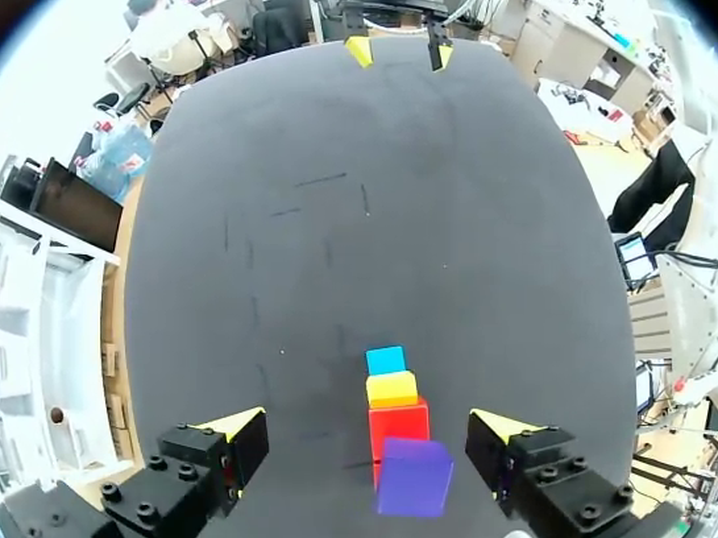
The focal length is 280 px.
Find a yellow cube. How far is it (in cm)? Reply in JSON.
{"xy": [389, 390], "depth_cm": 16.5}
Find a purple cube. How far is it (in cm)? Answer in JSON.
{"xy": [415, 474], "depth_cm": 10.2}
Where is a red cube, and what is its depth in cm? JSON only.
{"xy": [407, 421], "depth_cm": 13.4}
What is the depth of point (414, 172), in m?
0.285
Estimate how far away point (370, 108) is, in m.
0.304
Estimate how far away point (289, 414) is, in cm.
25.2
